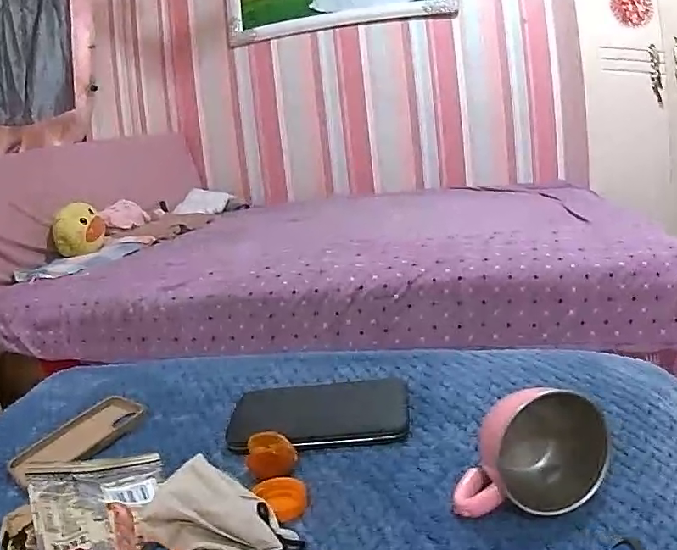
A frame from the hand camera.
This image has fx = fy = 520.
[INFO] depth of pixel (44, 164): 201 centimeters
[INFO] depth at pixel (278, 110): 304 centimeters
[INFO] pixel (492, 282) distance from viewpoint: 100 centimeters
[INFO] point-to-point distance pixel (444, 291)–pixel (492, 282): 10 centimeters
